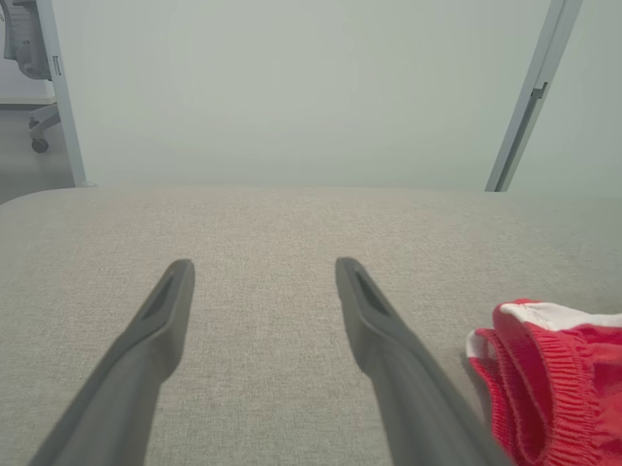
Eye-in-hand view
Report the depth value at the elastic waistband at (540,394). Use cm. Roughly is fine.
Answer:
21
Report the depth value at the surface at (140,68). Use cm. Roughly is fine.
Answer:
70
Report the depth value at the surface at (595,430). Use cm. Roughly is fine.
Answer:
18
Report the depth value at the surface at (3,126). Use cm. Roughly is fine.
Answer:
204
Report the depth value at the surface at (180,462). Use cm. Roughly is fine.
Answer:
18
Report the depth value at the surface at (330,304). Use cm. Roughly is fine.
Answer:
29
